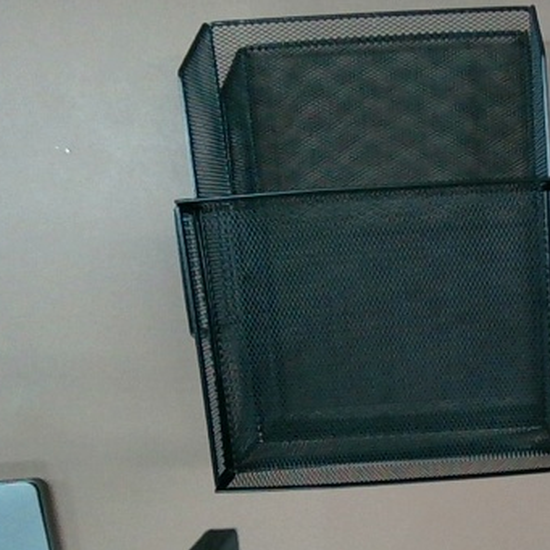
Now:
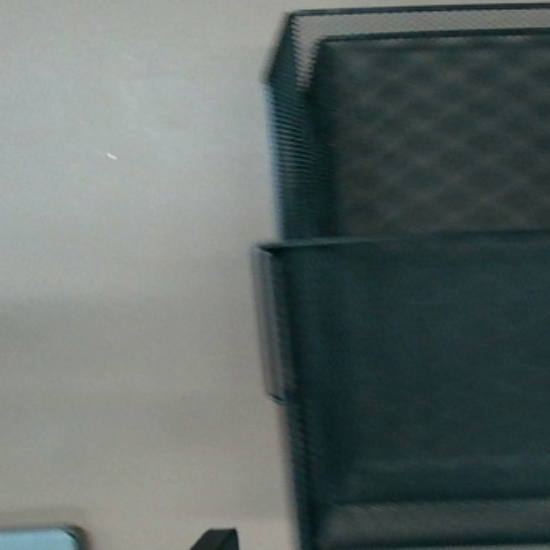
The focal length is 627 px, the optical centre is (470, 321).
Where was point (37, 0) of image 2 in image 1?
[0, 21]
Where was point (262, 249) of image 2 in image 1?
[176, 204]
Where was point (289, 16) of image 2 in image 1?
[208, 27]
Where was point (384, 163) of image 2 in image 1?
[297, 150]
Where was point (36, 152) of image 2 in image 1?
[0, 148]
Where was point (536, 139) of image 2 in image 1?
[424, 125]
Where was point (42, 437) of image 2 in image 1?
[8, 398]
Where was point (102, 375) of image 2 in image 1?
[60, 340]
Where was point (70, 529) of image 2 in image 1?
[33, 481]
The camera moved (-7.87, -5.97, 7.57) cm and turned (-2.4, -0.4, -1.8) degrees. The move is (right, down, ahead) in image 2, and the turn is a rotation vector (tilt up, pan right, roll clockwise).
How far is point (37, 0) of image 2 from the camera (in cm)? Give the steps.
In image 1: (0, 21)
Lens distortion: too large to triangulate
Depth ≈ 43.4 cm
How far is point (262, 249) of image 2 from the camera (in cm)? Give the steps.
In image 1: (176, 204)
Lens distortion: small
Corrected for the turn = (176, 204) rotated by (2.4, 0.4, 1.8) degrees = (183, 168)
Shift in y = 168 - 249 = -81 px
Pixels from centre = 168 - 321 = -153 px
Depth = (focal length * move down - pixels from centre * move ahead) / shift = (627 * (-5.97) - (-153) * 7.57) / (-81) = (-3743.19 - (-1158.21)) / (-81) = -2584.98 / (-81) = 31.9 cm
